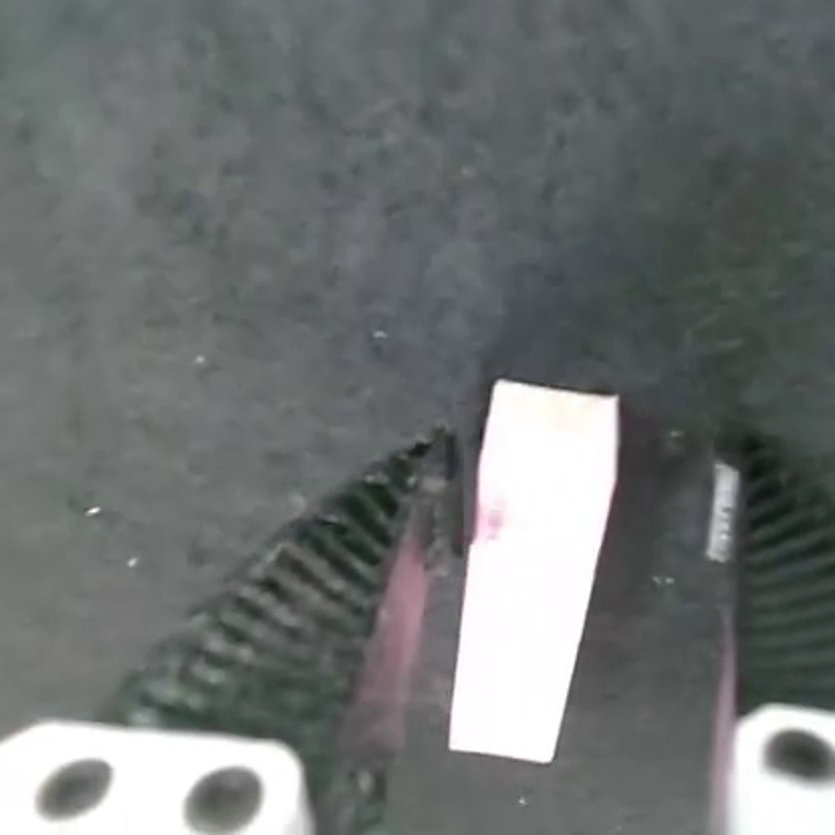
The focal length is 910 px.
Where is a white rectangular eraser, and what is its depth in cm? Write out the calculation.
Location: (547, 470)
Endpoints: (468, 563), (591, 583)
Apparent size = √((591 - 468)² + (583 - 563)²) = 125 px
True size ≈ 1.7 cm
Distance = focal length × true size / apparent size = 910 × 1.7 / 125 = 12.4 cm
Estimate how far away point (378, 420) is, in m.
0.123
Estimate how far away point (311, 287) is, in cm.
11.3
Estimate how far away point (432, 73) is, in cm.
9.6
